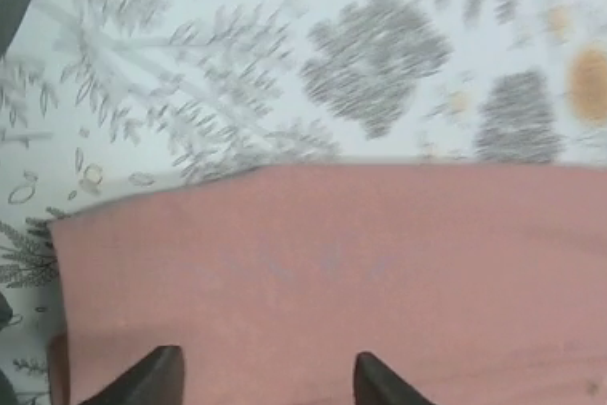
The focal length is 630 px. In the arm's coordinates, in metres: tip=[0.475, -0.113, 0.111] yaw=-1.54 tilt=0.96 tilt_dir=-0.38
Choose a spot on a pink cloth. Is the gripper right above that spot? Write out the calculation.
Pink cloth: at (532, 296)
Going straight down, the gripper lands at: (150, 331)
Error right in the picture: about 0.195 m
Error up in the picture: about 0.009 m
Picture right, in the arm's axes = (cos(yaw), sin(yaw)) = (cos(-1.54), sin(-1.54)) = (0.031, -1.000)
Picture up, in the arm's axes = (-sin(yaw), cos(yaw)) = (1.000, 0.031)
Move = error right * picture right + error up * picture up = 0.195 * (0.031, -1.000) + 0.009 * (1.000, 0.031) = (0.015, -0.195) m
New position = tip + move = (0.475, -0.113) + (0.015, -0.195) = (0.490, -0.308) m
Length of the move = sqrt(0.015^2 + (-0.195)^2) = 0.196 m
Lined up (within 0.02 m)? 0.196 >= 0.02, so no
